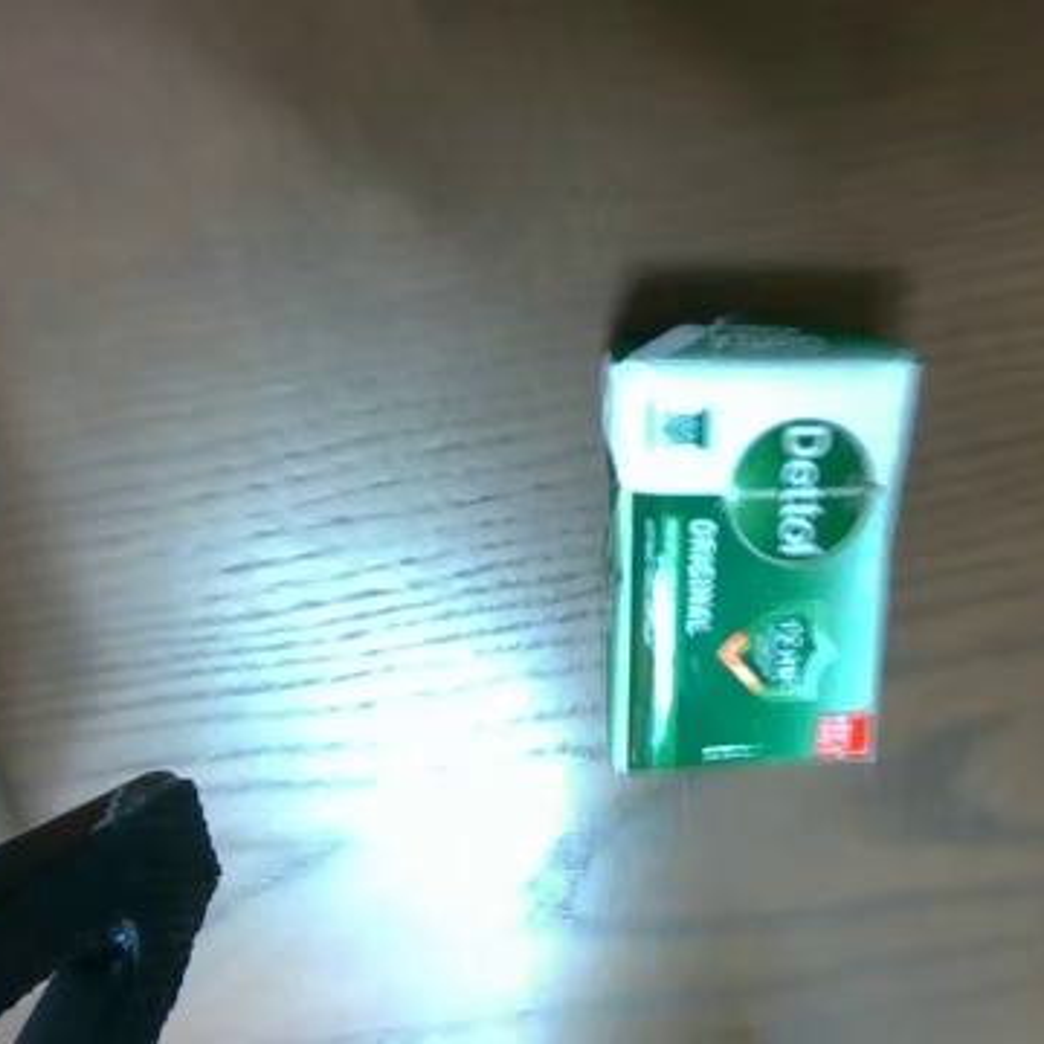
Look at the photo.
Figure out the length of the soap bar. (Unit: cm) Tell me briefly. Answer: In the real world, the longest dimension of the soap bar is about 8.8 centimetres.
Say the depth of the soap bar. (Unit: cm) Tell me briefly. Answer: Relative to the camera, the soap bar sits at a depth of 17.0 centimetres.
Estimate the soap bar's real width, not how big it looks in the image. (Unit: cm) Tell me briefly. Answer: The estimated width of the soap bar is 5.3 centimetres.
